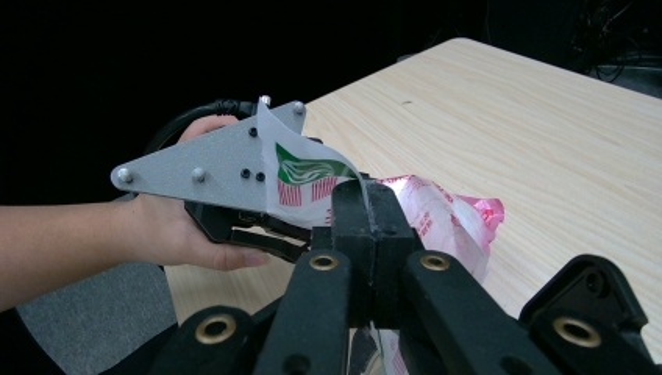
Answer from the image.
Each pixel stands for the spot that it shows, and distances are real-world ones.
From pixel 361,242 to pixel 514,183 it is 13.3 in.
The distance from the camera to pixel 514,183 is 14.1 in.
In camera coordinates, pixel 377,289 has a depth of 3.2 in.
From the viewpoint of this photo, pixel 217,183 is 5.7 in away.
